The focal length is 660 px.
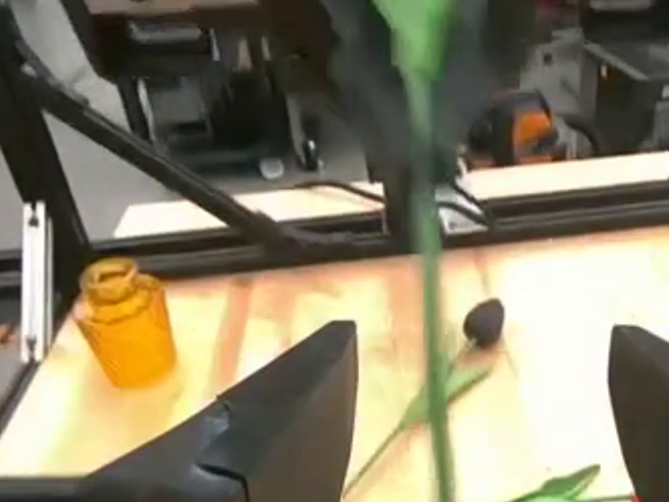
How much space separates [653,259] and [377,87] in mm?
608

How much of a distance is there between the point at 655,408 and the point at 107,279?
539 millimetres

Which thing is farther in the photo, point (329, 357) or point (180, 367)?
point (180, 367)

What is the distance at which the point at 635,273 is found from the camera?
62.9 centimetres

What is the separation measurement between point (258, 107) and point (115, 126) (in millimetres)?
2394

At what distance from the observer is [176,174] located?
26.27 inches

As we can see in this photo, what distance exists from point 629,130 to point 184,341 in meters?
2.02

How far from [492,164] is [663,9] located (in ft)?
5.56

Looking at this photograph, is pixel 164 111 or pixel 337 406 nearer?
pixel 337 406

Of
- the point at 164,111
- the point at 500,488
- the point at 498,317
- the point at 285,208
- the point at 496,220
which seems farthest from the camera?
the point at 164,111

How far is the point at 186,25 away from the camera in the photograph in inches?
7.94

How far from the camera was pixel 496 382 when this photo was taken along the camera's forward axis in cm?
53.2

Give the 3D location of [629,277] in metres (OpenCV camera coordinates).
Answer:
(0.298, 0.027, 0.624)

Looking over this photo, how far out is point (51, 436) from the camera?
0.56m

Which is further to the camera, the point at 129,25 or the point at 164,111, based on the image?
the point at 164,111

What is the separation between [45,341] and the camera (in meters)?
0.66

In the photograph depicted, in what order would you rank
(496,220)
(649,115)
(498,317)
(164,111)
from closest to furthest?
1. (498,317)
2. (496,220)
3. (649,115)
4. (164,111)

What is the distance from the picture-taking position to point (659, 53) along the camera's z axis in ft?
7.39

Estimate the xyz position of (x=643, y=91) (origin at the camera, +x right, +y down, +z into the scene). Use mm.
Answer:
(1045, -539, 2067)

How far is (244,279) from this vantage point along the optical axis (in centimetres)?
72.0

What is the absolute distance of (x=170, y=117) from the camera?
116.20 inches

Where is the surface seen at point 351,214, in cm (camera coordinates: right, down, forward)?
(2.2, -4.3, 76.5)

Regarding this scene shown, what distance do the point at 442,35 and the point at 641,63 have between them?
7.917 feet
